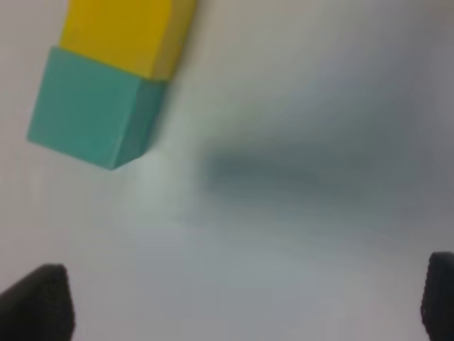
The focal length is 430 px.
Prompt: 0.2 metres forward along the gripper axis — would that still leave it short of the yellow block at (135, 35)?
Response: No.

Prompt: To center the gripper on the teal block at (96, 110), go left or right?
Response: Left.

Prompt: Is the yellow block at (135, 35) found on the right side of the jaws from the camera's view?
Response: No.

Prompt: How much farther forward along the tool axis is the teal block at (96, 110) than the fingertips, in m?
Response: Approx. 0.079 metres.

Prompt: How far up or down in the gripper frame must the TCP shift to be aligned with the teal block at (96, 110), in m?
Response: 0.027 metres up.

